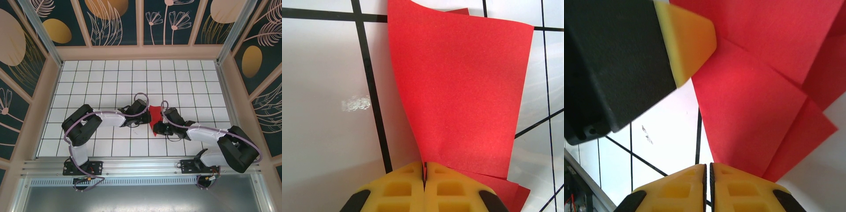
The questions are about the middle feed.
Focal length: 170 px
### what sideways move puts the gripper in line with the red paper located at 463,88?
right by 1.0 in

### depth from camera for the red paper located at 463,88
4.7 in

### up or down in the cam view to aim at the red paper located at 463,88
up

